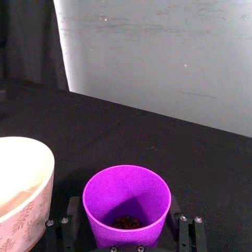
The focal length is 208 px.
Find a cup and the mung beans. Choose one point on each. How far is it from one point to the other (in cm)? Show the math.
Cup: pixel (126, 202), depth ≈ 17.0 cm
Mung beans: pixel (126, 222), depth ≈ 17.0 cm
Difference across the image ≈ 1.7 cm
Depth difference = 17.0 − 17.0 = 0.0 cm
Straight-line distance = √(difference across the image² + depth difference²) = √(1.7² + 0.0²) = 1.7 cm
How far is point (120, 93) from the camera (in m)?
0.884
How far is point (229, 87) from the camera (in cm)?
61.7
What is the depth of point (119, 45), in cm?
78.9
